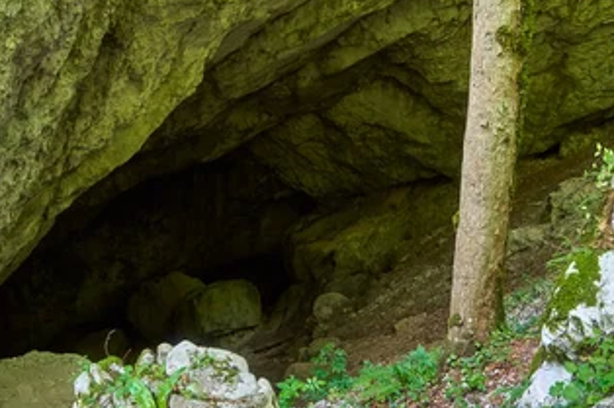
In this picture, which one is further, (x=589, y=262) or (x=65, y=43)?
(x=65, y=43)

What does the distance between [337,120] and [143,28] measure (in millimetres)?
6049

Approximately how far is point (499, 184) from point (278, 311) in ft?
31.3

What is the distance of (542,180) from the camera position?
40.3 feet

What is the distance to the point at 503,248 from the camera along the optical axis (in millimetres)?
4739

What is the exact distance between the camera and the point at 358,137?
13501 mm

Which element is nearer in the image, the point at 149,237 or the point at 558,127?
the point at 558,127

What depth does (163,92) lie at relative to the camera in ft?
28.1

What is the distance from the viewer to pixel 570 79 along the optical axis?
1216 centimetres

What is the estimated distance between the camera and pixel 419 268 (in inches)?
444

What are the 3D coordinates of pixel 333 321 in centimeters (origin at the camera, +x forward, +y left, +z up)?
(1099, -40, -183)

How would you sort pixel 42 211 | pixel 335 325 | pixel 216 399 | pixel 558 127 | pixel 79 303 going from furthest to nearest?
pixel 79 303, pixel 558 127, pixel 335 325, pixel 42 211, pixel 216 399

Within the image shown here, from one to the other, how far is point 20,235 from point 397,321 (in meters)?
4.88

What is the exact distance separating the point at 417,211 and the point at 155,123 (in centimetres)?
637

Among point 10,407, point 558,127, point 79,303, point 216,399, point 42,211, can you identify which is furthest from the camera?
point 79,303

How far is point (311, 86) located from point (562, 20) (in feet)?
13.6

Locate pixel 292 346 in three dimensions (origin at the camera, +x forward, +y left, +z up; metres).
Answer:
(11.21, 0.25, -2.28)

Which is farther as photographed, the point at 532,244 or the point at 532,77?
the point at 532,77

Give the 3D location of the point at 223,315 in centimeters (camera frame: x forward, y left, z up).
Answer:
(1308, 158, -209)

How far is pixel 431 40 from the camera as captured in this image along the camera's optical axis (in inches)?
444

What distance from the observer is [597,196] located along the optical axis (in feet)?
11.6

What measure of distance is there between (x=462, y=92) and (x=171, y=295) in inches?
279

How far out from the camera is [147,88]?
822 centimetres
